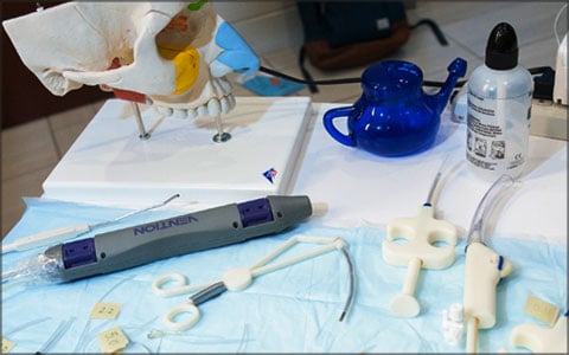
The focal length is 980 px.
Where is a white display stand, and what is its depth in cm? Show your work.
Position in the image: (183, 156)
Edges: (45, 180), (304, 137)
Size in pixels = √((304 − 45)² + (180 − 137)²) = 263 px
Actual size ≈ 26.7 cm
Depth = focal length × actual size ÷ size in pixels = 980 × 26.7 ÷ 263 = 99.5 cm
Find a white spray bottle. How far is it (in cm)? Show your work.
Position in the image: (499, 109)
Edges: (494, 180), (504, 23)
Size in pixels = √((504 − 494)² + (180 − 23)²) = 157 px
Actual size ≈ 14.2 cm
Depth = focal length × actual size ÷ size in pixels = 980 × 14.2 ÷ 157 = 88.6 cm
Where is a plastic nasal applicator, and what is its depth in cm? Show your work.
Position in the image: (417, 250)
Edges: (398, 315), (445, 160)
Size in pixels = √((445 − 398)² + (315 − 160)²) = 162 px
Actual size ≈ 13.8 cm
Depth = focal length × actual size ÷ size in pixels = 980 × 13.8 ÷ 162 = 83.5 cm
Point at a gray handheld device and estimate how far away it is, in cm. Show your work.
Position in the image: (174, 236)
Edges: (53, 264), (309, 205)
Size in pixels = √((309 − 53)² + (264 − 205)²) = 263 px
Actual size ≈ 23.5 cm
Depth = focal length × actual size ÷ size in pixels = 980 × 23.5 ÷ 263 = 87.6 cm
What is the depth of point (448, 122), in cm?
101.8
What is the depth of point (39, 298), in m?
0.857
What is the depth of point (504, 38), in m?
0.847
